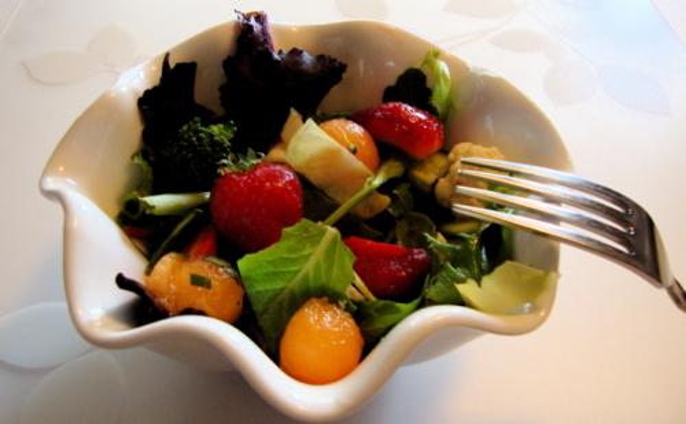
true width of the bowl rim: 0.145 meters.
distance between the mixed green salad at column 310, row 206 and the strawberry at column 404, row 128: 0.045 meters.
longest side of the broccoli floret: 0.036 meters.
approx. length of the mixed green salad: 0.155 meters.
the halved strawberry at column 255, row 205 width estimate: 0.028 meters.
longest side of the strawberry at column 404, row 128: 0.034 meters.
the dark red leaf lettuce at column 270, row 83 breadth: 0.041 meters.
